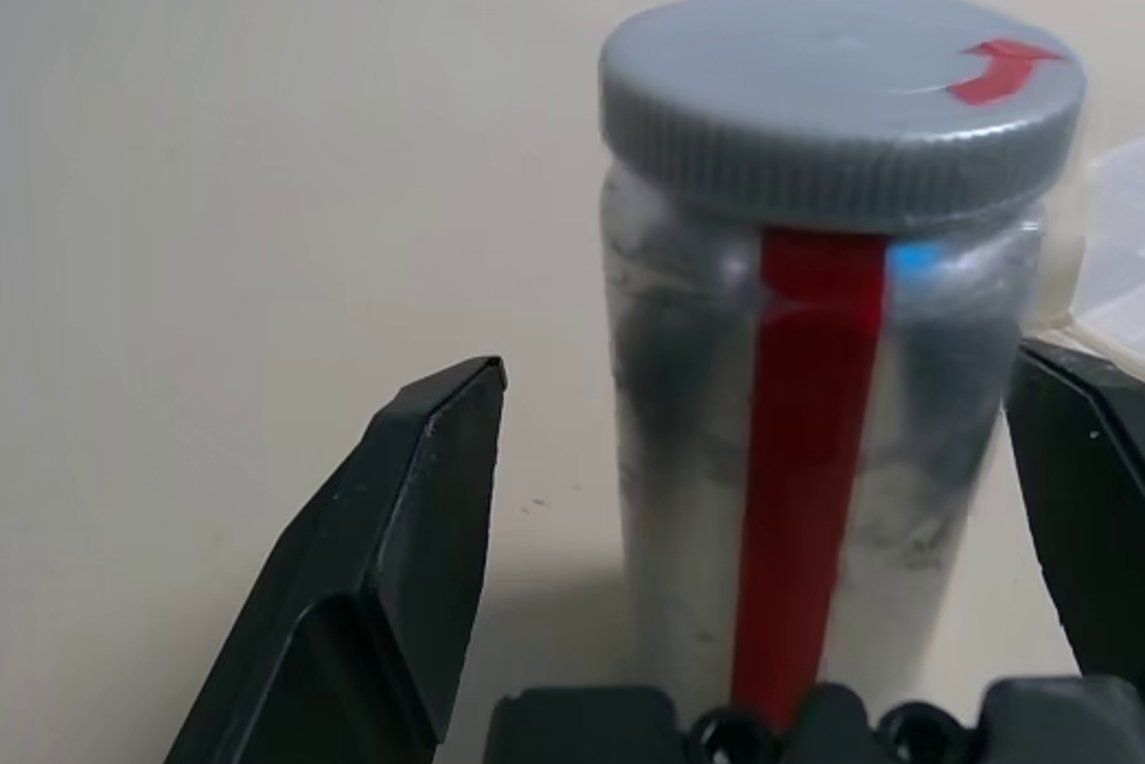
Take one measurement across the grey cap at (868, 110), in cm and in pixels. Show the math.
Physical size ≈ 4.5 cm
Endpoints: (600, 88), (1074, 127)
Apparent size = √((1074 - 600)² + (127 - 88)²) = 476 px
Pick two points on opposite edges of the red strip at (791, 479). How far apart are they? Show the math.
Physical size ≈ 1.1 cm
Endpoints: (748, 477), (853, 484)
Apparent size = √((853 - 748)² + (484 - 477)²) = 105 px
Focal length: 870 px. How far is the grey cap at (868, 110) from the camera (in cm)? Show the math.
Distance = focal length · physical size / apparent size = 870 · 4.5 / 476 = 8.2 cm
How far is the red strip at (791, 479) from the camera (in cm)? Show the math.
Distance = focal length · physical size / apparent size = 870 · 1.1 / 105 = 9.1 cm
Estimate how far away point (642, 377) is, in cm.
9.7
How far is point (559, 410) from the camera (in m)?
0.210
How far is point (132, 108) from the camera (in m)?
0.340
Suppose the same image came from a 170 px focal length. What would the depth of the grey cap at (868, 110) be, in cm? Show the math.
Distance = focal length · physical size / apparent size = 170 · 4.5 / 476 = 1.6 cm
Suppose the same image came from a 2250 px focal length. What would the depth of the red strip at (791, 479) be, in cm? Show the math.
Distance = focal length · physical size / apparent size = 2250 · 1.1 / 105 = 23.6 cm
